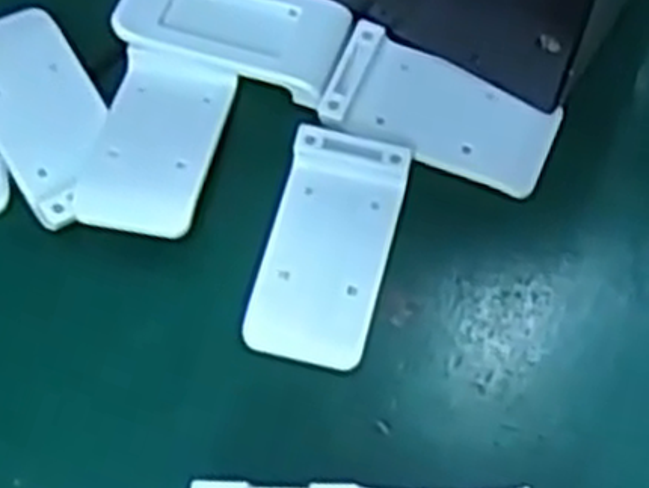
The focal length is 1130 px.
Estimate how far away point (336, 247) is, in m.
0.261
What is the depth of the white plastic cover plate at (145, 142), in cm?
26.8
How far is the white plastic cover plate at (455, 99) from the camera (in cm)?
27.7
